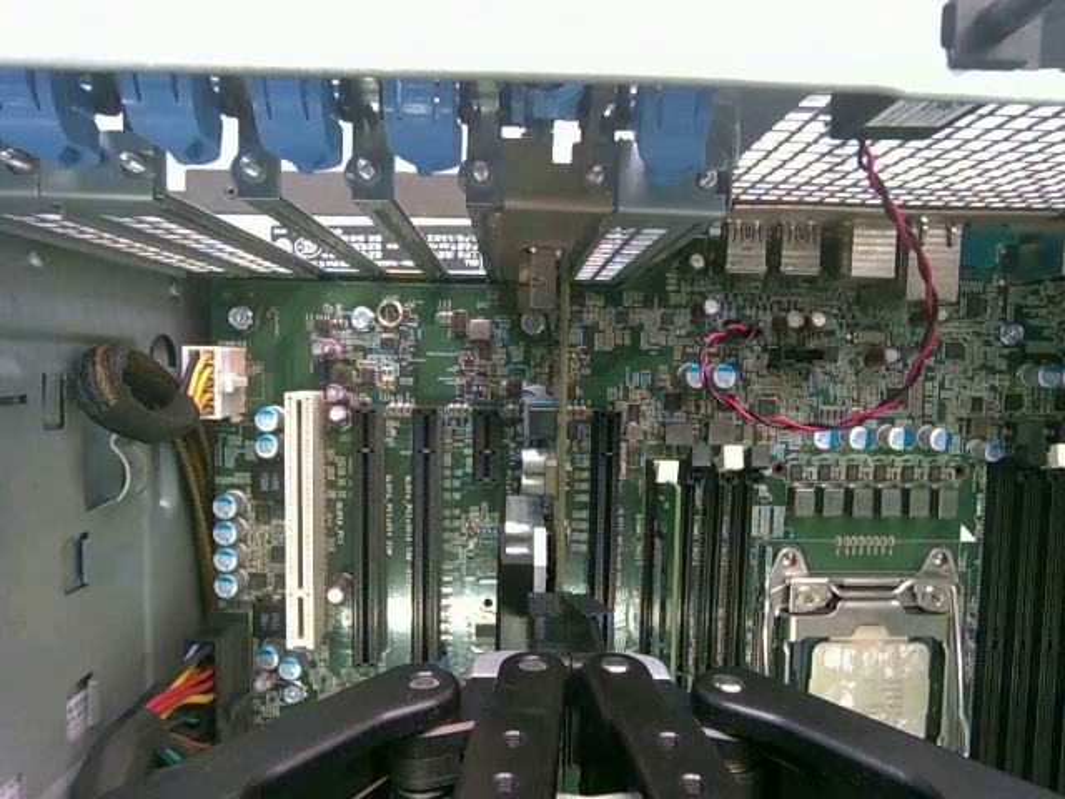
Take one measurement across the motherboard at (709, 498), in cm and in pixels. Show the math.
Real size ≈ 27.4 cm
Opposite edges: (216, 479), (988, 510)
Size in the image = √((988 - 216)² + (510 - 479)²) = 773 px
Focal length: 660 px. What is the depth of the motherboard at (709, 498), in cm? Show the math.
Depth = focal length × real size / size in the image = 660 × 27.4 / 773 = 23.4 cm
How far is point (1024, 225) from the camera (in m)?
0.207
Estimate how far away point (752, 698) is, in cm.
9.1
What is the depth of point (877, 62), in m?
0.077
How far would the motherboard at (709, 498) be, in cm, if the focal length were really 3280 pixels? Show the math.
Depth = focal length × real size / size in the image = 3280 × 27.4 / 773 = 116.3 cm
